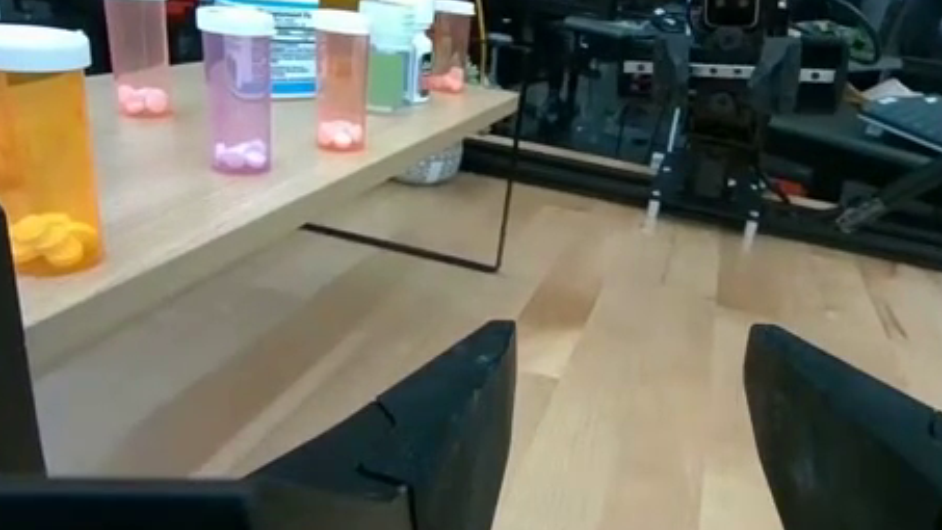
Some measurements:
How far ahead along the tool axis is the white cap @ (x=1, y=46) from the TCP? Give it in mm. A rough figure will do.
96 mm
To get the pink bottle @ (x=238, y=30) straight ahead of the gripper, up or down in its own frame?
up
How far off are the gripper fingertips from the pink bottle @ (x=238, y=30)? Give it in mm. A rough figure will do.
246 mm
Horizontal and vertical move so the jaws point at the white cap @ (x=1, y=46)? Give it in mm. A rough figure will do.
171 mm left, 42 mm up
